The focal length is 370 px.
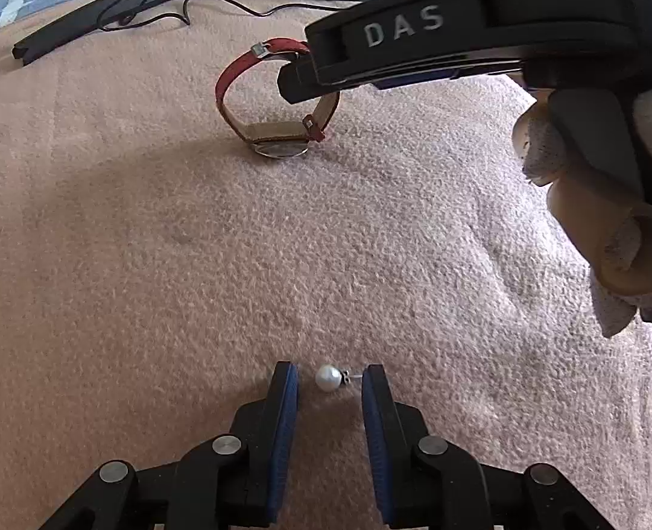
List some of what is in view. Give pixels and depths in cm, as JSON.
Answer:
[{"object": "small white pearl stud earring", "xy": [328, 377], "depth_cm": 12.2}]

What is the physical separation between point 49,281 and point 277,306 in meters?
0.095

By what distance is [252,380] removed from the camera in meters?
0.119

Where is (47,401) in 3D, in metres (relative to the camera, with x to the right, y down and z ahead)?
(-0.098, 0.046, 0.096)

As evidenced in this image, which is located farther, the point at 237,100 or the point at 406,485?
the point at 237,100

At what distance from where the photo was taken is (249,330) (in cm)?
12.8

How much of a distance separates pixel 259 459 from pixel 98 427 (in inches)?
2.59

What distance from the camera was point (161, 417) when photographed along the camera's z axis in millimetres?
106

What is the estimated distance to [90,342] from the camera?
0.368ft

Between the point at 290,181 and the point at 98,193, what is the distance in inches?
3.60

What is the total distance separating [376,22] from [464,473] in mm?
104

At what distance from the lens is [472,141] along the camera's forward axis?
8.91 inches

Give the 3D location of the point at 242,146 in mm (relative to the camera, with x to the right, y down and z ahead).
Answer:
(-42, -60, 177)

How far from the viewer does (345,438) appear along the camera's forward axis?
0.115 m

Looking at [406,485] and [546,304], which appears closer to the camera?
[406,485]

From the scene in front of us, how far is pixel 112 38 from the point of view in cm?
22.8

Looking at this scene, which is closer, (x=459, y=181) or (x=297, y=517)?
(x=297, y=517)

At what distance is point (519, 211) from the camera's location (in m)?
0.199
